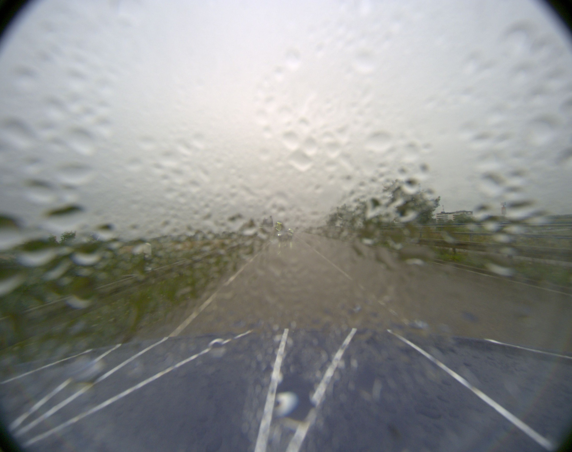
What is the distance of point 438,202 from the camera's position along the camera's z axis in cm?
1910

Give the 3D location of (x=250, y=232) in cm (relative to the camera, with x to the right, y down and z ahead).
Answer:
(-769, 79, 4254)

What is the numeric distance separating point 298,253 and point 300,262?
2.77 meters

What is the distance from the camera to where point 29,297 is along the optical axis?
5.71 metres

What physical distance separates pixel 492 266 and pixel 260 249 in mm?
12567

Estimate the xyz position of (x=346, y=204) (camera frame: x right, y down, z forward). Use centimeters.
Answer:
(1365, -551, 4602)

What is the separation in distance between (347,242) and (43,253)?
61.7 ft

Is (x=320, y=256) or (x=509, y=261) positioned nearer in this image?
(x=509, y=261)

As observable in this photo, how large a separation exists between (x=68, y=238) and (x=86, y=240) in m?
0.58

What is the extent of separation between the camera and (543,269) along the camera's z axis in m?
5.45

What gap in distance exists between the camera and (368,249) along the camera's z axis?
12.9m

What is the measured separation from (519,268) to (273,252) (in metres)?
10.7

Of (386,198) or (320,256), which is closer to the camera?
(320,256)

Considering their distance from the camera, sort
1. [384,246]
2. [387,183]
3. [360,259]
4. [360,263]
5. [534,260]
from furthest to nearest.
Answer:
[387,183]
[384,246]
[360,259]
[360,263]
[534,260]

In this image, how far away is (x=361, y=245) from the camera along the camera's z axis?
51.0ft

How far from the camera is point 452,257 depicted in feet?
26.8

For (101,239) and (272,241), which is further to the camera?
(272,241)

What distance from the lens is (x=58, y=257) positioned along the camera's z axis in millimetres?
8040

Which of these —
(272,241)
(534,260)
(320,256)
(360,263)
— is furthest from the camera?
(272,241)

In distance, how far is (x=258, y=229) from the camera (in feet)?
217

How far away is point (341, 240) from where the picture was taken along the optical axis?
20.9 metres

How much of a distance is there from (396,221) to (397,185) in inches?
162

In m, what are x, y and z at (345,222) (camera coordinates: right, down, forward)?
(13.25, -1.29, 45.29)
